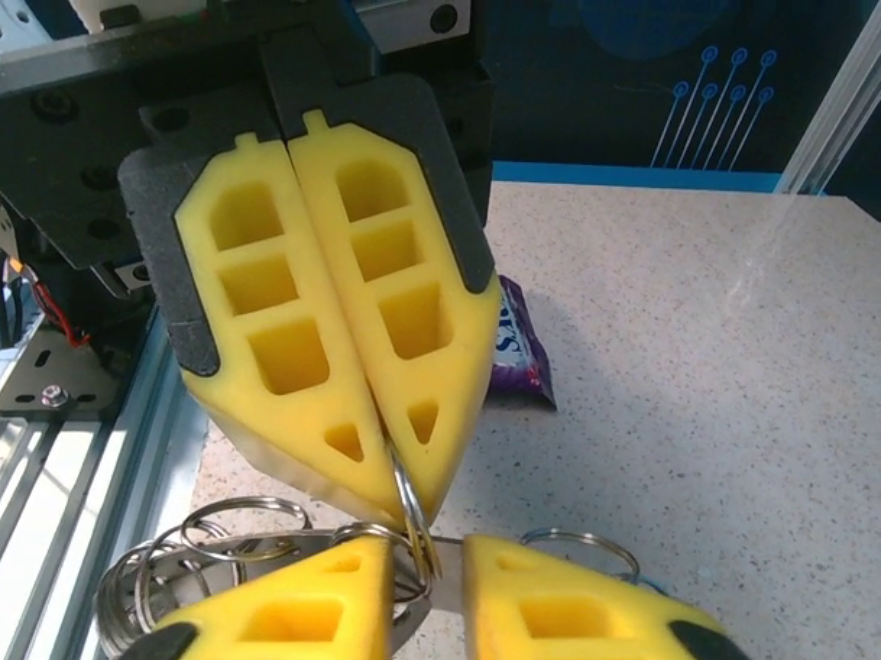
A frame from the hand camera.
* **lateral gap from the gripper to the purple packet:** 6.4 cm to the right
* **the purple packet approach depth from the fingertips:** 27.2 cm
